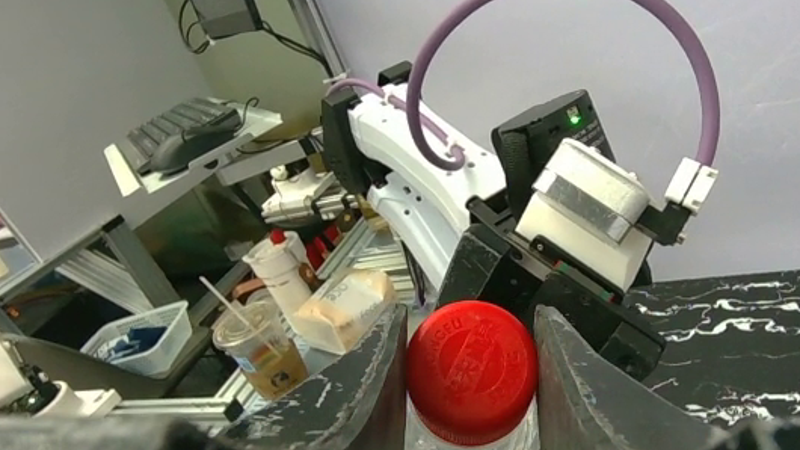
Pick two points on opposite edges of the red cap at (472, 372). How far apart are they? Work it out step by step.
True size: about 3.1 cm
Edge pixels: (472, 301), (472, 444)
Size in the image = 444 - 301 = 143 px
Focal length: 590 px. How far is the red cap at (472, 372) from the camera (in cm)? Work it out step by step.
Distance from the camera = focal length * true size / size in the image = 590 * 3.1 / 143 = 12.8 cm
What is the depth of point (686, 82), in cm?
72.0
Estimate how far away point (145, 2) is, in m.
2.354
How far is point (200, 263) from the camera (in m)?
3.234
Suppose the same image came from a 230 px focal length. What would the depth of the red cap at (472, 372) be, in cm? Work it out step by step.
Distance from the camera = focal length * true size / size in the image = 230 * 3.1 / 143 = 5.0 cm
